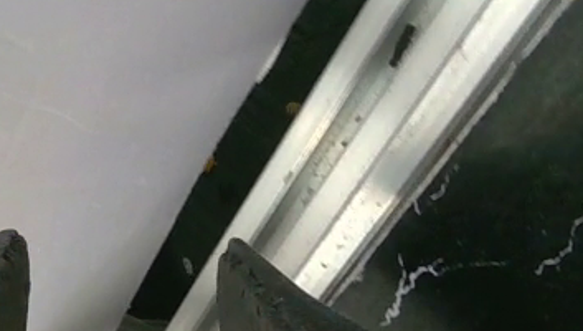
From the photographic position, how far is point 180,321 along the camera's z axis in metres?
0.27

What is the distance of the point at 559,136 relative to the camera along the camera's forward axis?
140 millimetres

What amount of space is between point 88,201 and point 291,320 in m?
0.13

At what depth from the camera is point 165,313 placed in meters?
0.28

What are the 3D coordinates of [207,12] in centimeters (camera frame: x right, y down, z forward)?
(-2.3, -4.1, 19.2)

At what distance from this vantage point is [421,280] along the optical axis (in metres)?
0.16

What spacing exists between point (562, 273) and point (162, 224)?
0.494 ft

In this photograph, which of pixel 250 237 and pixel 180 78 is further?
pixel 250 237

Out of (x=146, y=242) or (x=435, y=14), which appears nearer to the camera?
(x=435, y=14)

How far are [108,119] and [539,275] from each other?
11.1 cm

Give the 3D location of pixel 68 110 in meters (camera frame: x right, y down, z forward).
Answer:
(-0.056, -0.014, 0.175)

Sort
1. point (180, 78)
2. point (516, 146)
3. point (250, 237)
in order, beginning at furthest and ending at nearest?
point (250, 237), point (180, 78), point (516, 146)

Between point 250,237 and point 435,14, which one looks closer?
point 435,14

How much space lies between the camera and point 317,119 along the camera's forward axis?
0.770ft

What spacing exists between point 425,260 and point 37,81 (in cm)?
9.4

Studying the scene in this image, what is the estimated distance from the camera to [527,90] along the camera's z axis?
0.14m

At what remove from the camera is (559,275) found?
14.3cm

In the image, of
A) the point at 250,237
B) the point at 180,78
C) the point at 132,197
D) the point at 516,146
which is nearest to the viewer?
the point at 516,146

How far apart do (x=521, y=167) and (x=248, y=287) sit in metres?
0.06

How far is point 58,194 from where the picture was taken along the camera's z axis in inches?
7.75

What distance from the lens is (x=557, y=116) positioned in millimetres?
140

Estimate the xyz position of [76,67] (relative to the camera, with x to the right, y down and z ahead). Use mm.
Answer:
(-52, -24, 167)
